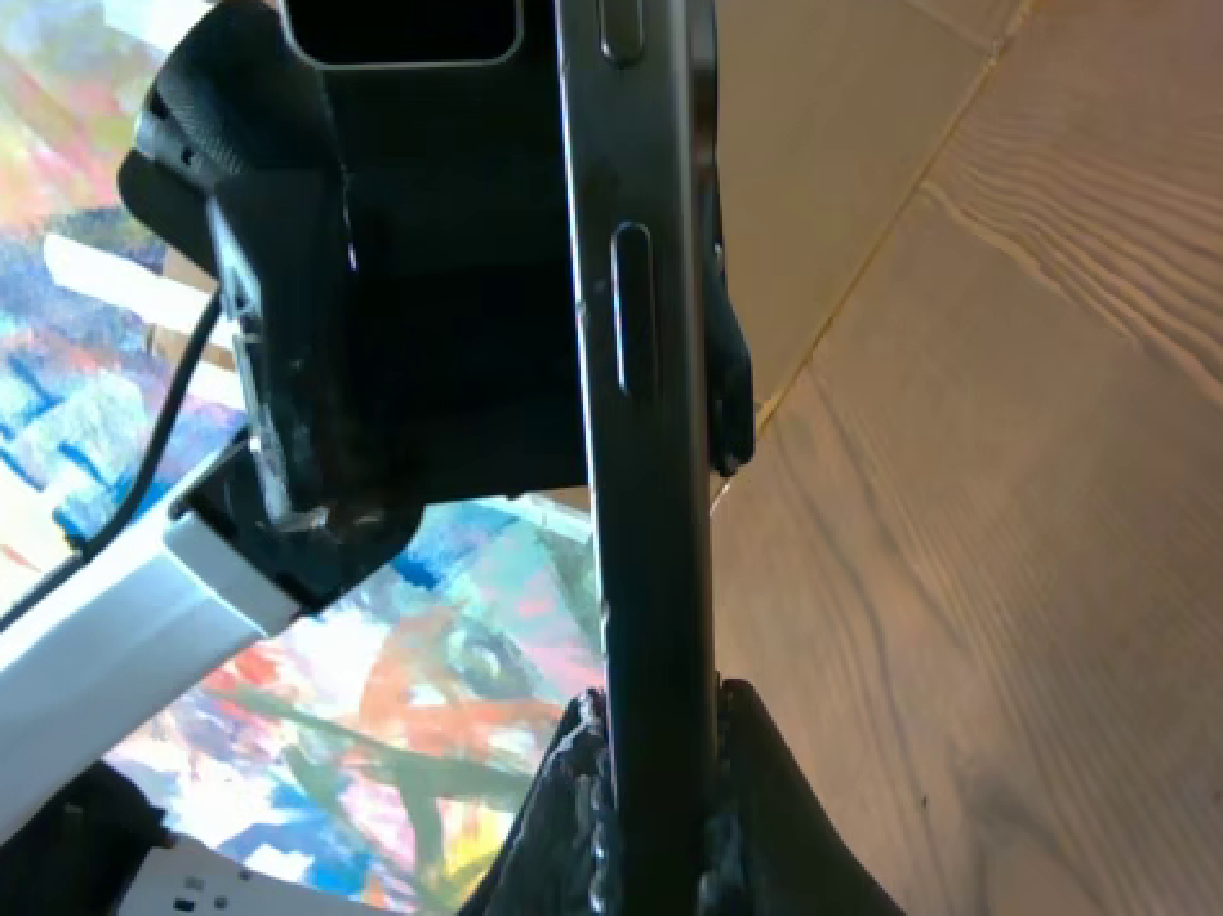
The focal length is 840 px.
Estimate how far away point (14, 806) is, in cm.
28.5
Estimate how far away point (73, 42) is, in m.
0.710
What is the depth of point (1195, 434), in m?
0.382
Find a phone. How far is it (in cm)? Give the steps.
Pixel: (437, 37)
Opposite edges: (287, 28), (522, 28)
Span in the image = 522 - 287 = 235 px
True span ≈ 4.3 cm
Depth = focal length × true span / span in the image = 840 × 4.3 / 235 = 15.4 cm
